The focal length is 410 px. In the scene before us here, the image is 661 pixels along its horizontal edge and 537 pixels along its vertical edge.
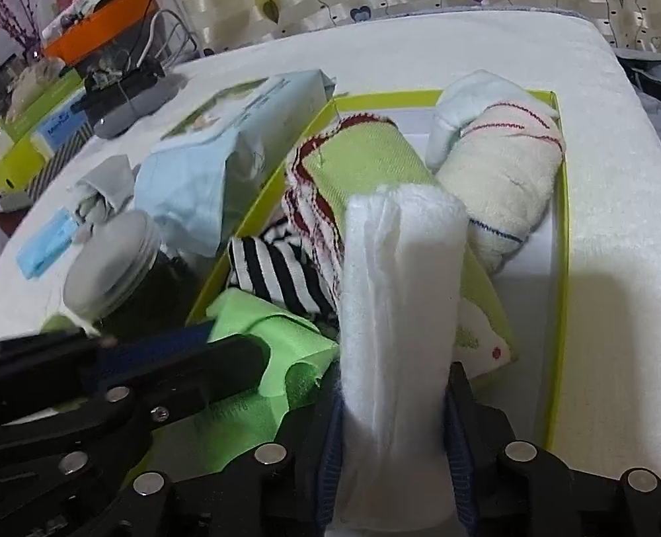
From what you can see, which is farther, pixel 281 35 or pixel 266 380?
pixel 281 35

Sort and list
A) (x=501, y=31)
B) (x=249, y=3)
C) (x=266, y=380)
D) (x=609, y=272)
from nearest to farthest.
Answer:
1. (x=266, y=380)
2. (x=609, y=272)
3. (x=501, y=31)
4. (x=249, y=3)

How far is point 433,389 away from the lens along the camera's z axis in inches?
3.91

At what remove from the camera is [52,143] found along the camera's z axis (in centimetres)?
57.8

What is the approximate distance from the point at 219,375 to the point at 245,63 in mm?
508

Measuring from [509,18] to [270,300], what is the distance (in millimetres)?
429

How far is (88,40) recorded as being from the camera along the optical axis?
672mm

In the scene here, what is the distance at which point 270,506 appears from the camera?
0.227ft

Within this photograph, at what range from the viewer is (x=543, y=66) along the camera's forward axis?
28.3 centimetres

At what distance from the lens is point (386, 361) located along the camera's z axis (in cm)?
9.9

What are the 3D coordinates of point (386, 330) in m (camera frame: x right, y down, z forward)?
(0.014, 0.016, 0.100)

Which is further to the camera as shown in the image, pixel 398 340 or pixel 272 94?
pixel 272 94

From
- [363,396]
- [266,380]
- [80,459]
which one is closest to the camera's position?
[80,459]

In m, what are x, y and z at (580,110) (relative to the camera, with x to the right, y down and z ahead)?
(0.173, -0.115, 0.233)

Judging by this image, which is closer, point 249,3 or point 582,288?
point 582,288

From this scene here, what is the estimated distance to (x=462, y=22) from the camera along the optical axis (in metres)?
0.39

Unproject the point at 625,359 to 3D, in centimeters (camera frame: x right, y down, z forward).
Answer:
(11.7, 3.7, 12.9)

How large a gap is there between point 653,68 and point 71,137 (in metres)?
0.96

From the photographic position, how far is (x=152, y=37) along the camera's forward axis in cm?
79.7

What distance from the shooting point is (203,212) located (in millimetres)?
217

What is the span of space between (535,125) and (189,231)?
186mm

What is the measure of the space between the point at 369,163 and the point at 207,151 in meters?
0.11

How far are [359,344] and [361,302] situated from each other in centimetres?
1.1
